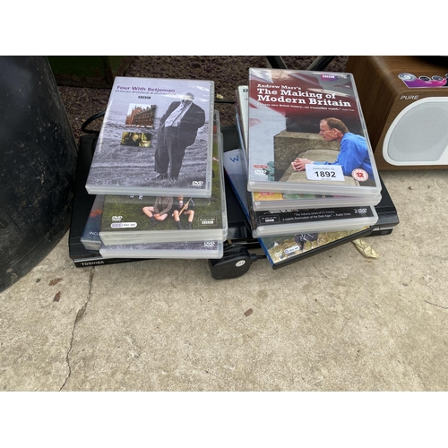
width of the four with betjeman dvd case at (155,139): 15.6 cm
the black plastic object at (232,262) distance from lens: 68.7 cm
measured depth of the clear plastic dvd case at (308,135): 70.2 cm
